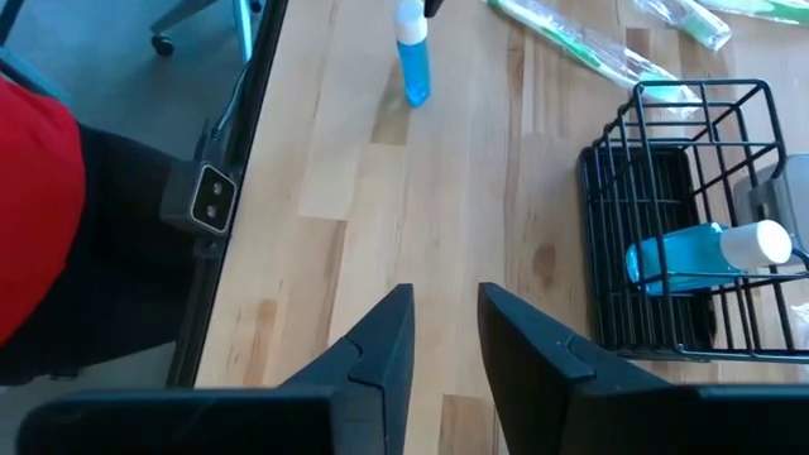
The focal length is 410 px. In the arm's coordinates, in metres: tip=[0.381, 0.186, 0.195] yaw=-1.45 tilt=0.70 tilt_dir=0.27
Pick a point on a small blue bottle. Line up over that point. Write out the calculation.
Small blue bottle: pixel (709, 248)
Going straight down, the gripper lands at: (462, 340)
Offset right in the image ≈ 0.143 m
Offset up in the image ≈ 0.045 m
Image right, in the arm's axes = (cos(yaw), sin(yaw)) = (cos(-1.45), sin(-1.45)) = (0.121, -0.993)
Image up, in the arm's axes = (-sin(yaw), cos(yaw)) = (0.993, 0.121)
Move = offset right * image right + offset up * image up = 0.143 * (0.121, -0.993) + 0.045 * (0.993, 0.121) = (0.062, -0.137) m
New position = tip + move = (0.381, 0.186) + (0.062, -0.137) = (0.443, 0.049) m
Length of the move = sqrt(0.062^2 + (-0.137)^2) = 0.150 m
Lined up already (within 0.02 m)? 0.150 >= 0.02, so no
